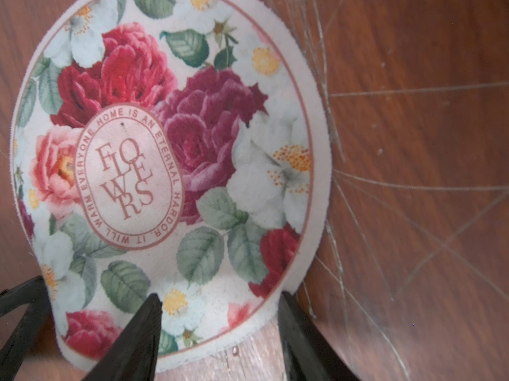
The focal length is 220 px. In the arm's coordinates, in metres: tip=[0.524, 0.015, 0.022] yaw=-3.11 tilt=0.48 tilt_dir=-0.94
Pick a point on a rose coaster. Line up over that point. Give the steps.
Rose coaster: at (170, 160)
Going straight down, the gripper lands at: (225, 303)
Gap right in the picture ~ -0.028 m
Gap up in the picture ~ 0.060 m
Picture right, in the arm's axes = (cos(yaw), sin(yaw)) = (cos(-3.11), sin(-3.11)) = (-1.000, -0.032)
Picture up, in the arm's axes = (-sin(yaw), cos(yaw)) = (0.032, -1.000)
Move = gap right * picture right + gap up * picture up = -0.028 * (-1.000, -0.032) + 0.060 * (0.032, -1.000) = (0.030, -0.059) m
Target = tip + move = (0.524, 0.015) + (0.030, -0.059) = (0.554, -0.044) m
Distance to move = sqrt(0.030**2 + (-0.059)**2) = 0.066 m
Lined up before moving (within 0.02 m)? 0.066 >= 0.02, so no
